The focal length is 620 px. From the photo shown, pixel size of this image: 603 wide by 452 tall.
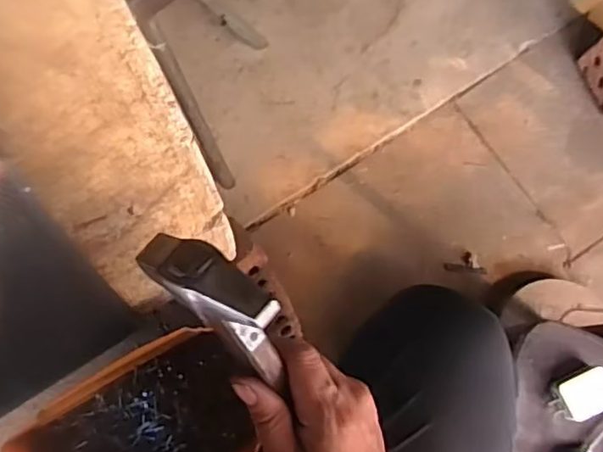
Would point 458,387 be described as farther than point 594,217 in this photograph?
No

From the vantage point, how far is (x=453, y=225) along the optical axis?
38.41 inches

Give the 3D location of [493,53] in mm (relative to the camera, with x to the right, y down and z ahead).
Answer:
(278, -247, 1028)

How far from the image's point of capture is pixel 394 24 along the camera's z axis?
1032mm

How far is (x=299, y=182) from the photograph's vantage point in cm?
95.9

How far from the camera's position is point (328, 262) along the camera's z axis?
958 mm

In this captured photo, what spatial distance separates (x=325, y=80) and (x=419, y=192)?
0.222 metres

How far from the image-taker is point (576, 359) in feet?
2.337

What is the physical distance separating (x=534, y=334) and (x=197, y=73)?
60.8 centimetres

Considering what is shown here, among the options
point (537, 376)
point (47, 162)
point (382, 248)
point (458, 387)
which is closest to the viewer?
point (47, 162)

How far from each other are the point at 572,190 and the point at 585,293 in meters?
0.156

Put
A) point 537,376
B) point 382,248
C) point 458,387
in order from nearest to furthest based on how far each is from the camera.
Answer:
point 458,387
point 537,376
point 382,248

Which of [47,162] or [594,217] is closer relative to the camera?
[47,162]

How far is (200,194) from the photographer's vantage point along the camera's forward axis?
1.426 ft

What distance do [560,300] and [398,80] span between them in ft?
1.315

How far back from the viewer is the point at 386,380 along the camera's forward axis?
21.17 inches

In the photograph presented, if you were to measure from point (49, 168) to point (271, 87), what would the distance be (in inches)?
26.53

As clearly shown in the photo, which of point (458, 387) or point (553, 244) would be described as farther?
point (553, 244)

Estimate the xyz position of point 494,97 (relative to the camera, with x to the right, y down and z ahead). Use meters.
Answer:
(0.279, -0.181, 1.014)

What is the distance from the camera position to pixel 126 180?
39.3 centimetres

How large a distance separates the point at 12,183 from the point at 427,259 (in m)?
0.705

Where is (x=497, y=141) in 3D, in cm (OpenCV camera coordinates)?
(28.5, -11.7, 100.5)

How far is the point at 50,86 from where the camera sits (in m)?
0.342
